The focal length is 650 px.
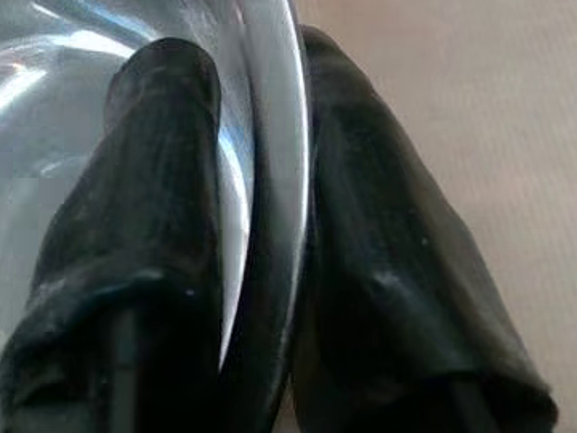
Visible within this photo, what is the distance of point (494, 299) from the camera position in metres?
0.07

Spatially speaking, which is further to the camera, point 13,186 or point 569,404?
point 13,186

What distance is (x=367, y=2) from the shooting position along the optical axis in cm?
13.4

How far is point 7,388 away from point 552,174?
0.289ft

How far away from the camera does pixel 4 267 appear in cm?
13.3

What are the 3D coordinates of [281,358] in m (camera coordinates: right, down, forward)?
(-0.001, 0.013, 0.063)

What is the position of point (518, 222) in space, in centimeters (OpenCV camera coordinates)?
(3.6, 0.1, 10.9)

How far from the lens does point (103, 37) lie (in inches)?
5.07

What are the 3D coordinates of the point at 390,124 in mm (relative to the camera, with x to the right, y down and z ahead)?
(11, -11, 75)

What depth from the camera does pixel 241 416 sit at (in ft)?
0.21

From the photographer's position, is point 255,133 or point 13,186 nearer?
point 255,133

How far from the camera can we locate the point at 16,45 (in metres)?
0.14

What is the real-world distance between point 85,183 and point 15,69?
91mm

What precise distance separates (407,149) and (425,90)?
5.3cm

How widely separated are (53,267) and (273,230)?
0.84 inches

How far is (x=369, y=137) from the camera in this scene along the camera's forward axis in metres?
0.07

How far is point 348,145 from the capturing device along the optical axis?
6.5 cm

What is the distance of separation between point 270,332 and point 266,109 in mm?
22

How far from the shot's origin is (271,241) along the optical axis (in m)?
0.06

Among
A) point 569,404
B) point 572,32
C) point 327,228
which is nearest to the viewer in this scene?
point 327,228

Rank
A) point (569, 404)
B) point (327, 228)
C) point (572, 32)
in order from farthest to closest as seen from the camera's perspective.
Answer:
point (572, 32), point (569, 404), point (327, 228)

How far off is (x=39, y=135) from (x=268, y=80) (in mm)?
86

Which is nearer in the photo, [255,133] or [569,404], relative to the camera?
[255,133]
